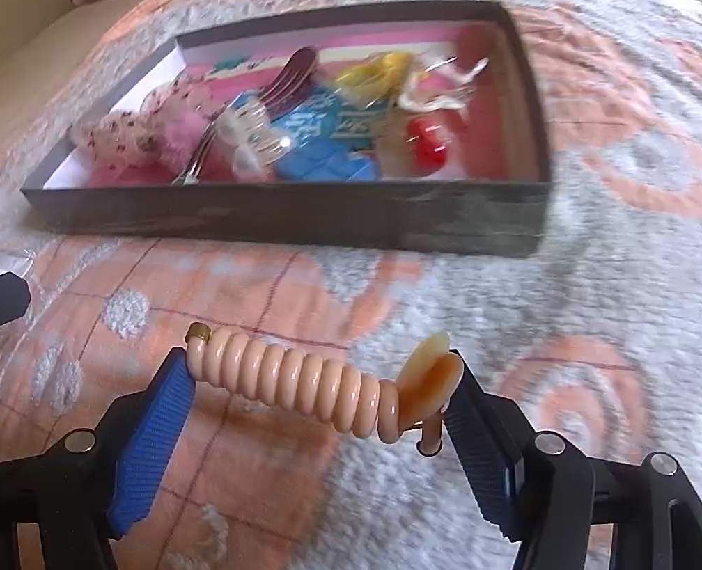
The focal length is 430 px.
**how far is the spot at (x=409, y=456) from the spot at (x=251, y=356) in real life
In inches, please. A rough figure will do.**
3

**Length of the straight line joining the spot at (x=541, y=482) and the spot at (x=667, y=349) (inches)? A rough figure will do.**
4

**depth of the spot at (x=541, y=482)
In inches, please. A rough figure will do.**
3

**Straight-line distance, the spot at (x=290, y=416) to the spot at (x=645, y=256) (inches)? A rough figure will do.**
6

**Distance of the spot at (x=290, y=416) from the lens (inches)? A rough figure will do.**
6

